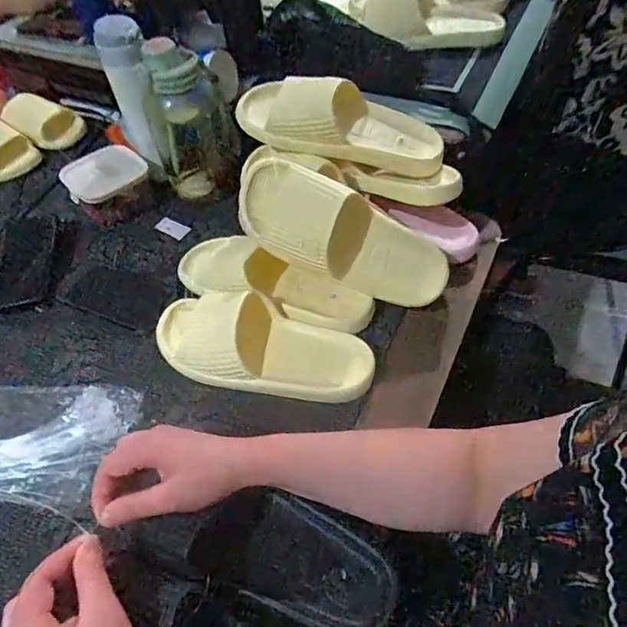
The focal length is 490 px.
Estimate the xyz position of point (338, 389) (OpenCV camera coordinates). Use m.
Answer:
(0.026, 0.080, 0.515)

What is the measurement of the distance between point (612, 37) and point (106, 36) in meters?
0.679

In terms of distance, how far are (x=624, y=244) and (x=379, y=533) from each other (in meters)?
0.728

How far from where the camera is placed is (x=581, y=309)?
1363 millimetres

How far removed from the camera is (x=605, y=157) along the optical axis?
765 millimetres

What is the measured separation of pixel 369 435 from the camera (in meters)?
0.447

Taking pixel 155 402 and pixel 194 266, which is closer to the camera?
pixel 155 402

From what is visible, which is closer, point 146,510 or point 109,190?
point 146,510

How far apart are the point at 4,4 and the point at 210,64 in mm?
667

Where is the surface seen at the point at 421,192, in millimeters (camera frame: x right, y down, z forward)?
(132, -147, 596)

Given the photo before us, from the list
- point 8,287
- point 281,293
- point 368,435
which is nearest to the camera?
point 368,435

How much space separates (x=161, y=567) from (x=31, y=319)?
1.300 ft

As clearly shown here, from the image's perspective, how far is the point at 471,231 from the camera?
63.9 cm

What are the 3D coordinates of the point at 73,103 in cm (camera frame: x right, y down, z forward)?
(-49.1, -43.1, 100.4)

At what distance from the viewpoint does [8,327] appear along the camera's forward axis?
0.630m

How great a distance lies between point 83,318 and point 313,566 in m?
0.423

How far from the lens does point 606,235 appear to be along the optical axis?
0.859 m

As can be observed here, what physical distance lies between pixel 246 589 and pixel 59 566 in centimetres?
14.3

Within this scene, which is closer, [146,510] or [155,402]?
[146,510]

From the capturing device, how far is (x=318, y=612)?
1.284 ft

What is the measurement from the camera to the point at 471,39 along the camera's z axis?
2.469 feet

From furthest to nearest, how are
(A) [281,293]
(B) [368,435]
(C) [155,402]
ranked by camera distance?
(A) [281,293] > (C) [155,402] > (B) [368,435]

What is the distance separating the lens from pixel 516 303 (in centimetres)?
139.2
